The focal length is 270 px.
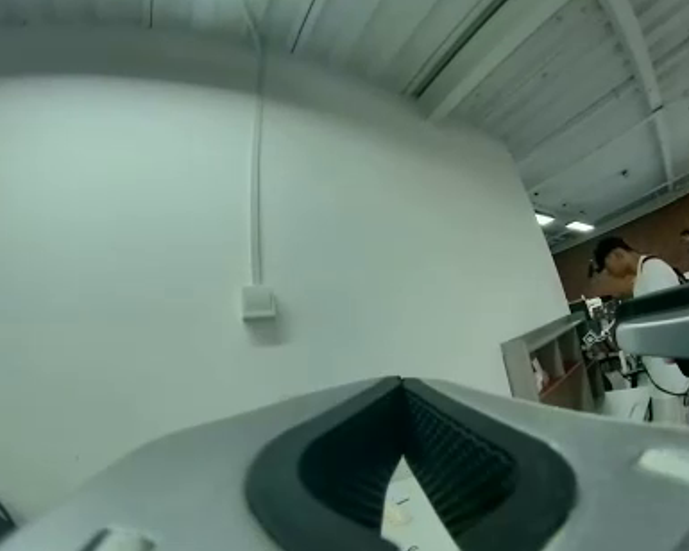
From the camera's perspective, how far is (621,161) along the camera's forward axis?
2.093 metres

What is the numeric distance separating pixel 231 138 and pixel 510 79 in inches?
67.74

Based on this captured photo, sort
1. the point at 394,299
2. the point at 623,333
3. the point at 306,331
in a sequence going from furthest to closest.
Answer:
the point at 394,299 → the point at 306,331 → the point at 623,333

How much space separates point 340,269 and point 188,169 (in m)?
0.583

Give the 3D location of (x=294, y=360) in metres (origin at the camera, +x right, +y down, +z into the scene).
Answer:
(-0.142, 0.237, 0.758)

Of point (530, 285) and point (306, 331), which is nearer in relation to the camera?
point (306, 331)

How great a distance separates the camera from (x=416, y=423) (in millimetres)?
99

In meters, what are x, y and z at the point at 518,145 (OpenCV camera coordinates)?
(1.513, -1.147, 1.909)

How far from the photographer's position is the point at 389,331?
35.60 inches

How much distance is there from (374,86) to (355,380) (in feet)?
4.799

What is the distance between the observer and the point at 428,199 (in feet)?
3.911

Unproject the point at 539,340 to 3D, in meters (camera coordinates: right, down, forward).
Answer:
(0.912, 0.339, 1.079)

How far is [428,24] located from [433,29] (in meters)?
0.044

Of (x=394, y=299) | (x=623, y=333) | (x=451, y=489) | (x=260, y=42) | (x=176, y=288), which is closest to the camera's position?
(x=451, y=489)

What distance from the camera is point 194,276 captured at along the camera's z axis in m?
0.712

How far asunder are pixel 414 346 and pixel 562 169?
2880 mm

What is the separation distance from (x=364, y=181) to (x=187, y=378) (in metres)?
0.895

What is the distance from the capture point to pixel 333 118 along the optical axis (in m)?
1.088

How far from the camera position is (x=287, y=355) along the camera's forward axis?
756 mm

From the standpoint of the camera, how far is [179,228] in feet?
2.383

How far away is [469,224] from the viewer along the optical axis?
1.271m

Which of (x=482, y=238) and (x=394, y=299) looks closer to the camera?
(x=394, y=299)

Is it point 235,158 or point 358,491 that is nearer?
point 358,491
